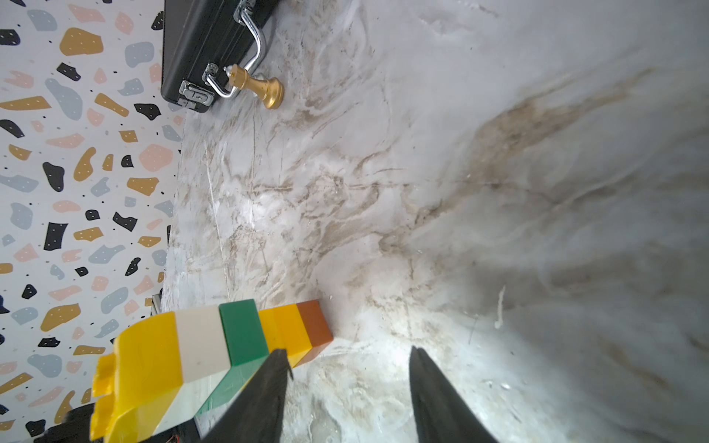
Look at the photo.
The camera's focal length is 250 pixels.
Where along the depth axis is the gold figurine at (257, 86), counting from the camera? approx. 237 mm
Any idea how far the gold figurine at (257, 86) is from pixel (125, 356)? approx. 219 mm
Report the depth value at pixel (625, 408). approx. 84 mm
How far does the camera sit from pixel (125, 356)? approx. 102 mm
